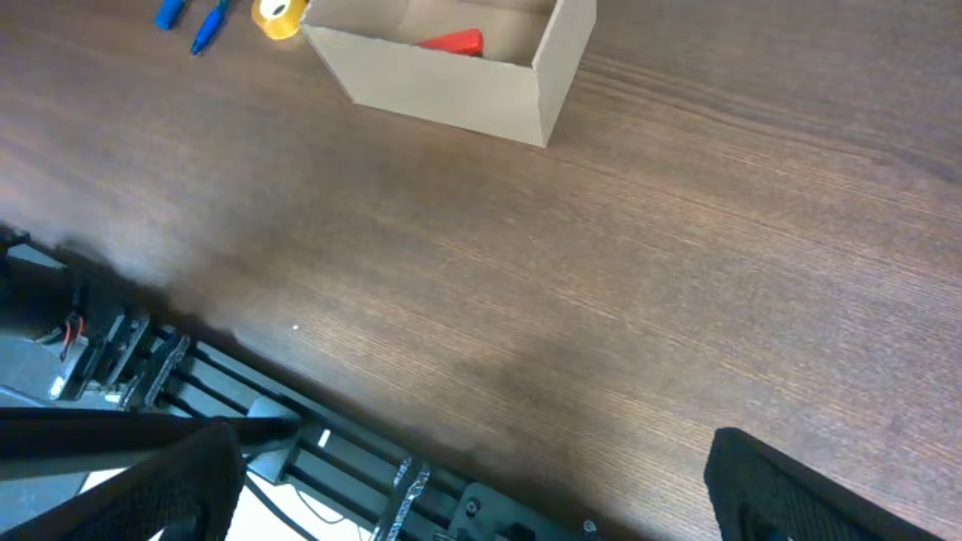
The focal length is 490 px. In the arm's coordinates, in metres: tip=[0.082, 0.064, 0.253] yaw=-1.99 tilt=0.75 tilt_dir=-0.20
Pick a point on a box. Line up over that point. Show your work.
Box: at (496, 95)
Where the gripper would land: (551, 426)
Error right in the image ~ -0.031 m
Error up in the image ~ 0.238 m
Image right, in the arm's axes = (cos(yaw), sin(yaw)) = (cos(-1.99), sin(-1.99)) = (-0.407, -0.913)
Image up, in the arm's axes = (-sin(yaw), cos(yaw)) = (0.913, -0.407)
Move = error right * image right + error up * image up = -0.031 * (-0.407, -0.913) + 0.238 * (0.913, -0.407) = (0.230, -0.069) m
New position = tip + move = (0.082, 0.064) + (0.230, -0.069) = (0.312, -0.005) m
Length of the move = sqrt(0.230**2 + (-0.069)**2) = 0.240 m
Lined up before the move (within 0.02 m)? 0.240 >= 0.02, so no
